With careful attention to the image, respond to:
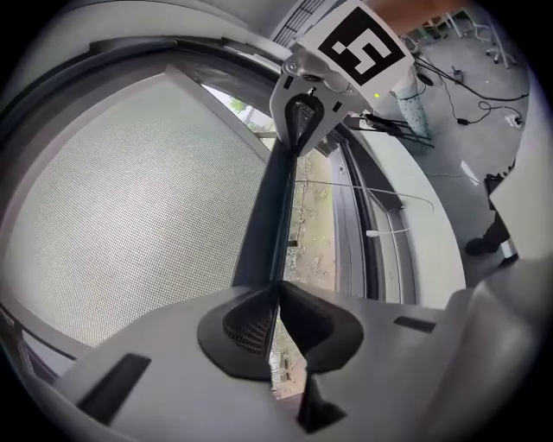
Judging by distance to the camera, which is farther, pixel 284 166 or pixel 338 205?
pixel 338 205

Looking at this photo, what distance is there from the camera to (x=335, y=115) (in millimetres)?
128

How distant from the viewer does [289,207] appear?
0.141 m

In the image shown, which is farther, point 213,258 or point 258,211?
point 213,258

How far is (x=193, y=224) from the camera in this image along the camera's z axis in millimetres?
301

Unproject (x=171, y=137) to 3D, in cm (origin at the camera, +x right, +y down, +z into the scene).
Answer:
(-29.6, -23.6, 28.0)

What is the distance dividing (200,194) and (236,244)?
18.0 cm

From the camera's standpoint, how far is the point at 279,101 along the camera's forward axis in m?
0.127

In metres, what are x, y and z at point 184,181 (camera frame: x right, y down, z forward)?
(-0.240, -0.101, 0.301)

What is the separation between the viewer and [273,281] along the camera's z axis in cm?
11.1

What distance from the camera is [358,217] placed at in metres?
0.276

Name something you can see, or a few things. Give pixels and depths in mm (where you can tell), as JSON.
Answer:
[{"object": "mesh", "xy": [130, 206]}, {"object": "bar", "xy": [268, 216], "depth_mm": 131}]

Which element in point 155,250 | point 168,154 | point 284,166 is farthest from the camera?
point 168,154

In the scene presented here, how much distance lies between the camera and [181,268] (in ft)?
0.839

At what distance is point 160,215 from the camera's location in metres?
0.243

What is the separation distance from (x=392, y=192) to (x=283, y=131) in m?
0.835

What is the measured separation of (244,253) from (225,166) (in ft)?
1.301

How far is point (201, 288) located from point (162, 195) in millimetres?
247
